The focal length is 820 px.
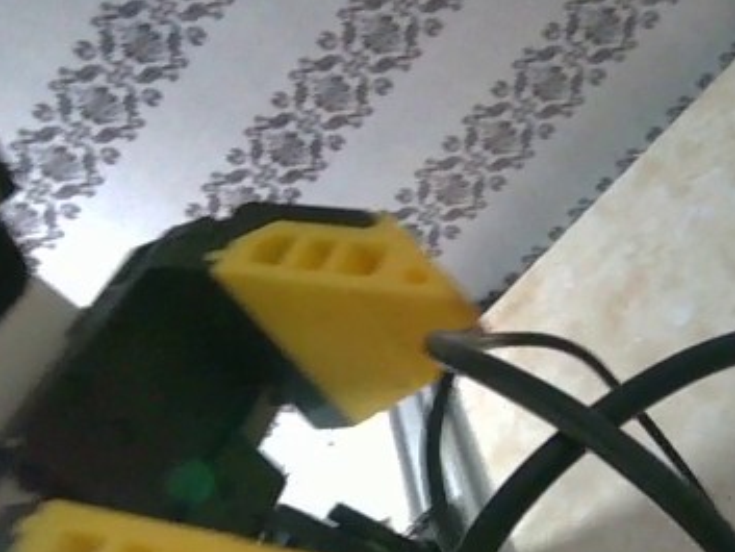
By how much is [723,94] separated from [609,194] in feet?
0.360

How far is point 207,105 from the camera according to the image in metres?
0.654

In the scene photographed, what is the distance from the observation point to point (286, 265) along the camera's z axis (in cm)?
18.8

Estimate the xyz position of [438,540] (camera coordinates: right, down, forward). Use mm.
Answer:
(49, 183, 552)

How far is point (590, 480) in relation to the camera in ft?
1.612

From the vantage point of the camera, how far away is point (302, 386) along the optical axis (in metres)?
0.212

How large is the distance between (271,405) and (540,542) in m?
0.327

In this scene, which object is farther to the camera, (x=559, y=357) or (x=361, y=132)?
(x=361, y=132)

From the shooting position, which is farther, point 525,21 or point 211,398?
point 525,21

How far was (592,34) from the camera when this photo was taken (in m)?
0.661

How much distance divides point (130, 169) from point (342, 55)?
0.191m

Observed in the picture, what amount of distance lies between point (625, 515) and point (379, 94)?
0.377 m

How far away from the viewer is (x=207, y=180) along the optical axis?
26.87 inches

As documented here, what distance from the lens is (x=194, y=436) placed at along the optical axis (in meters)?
0.202

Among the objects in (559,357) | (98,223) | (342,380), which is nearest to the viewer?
(342,380)

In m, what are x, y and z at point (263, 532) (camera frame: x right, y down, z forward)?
(-0.027, 0.066, 0.209)

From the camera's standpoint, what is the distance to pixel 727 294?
1.598 ft
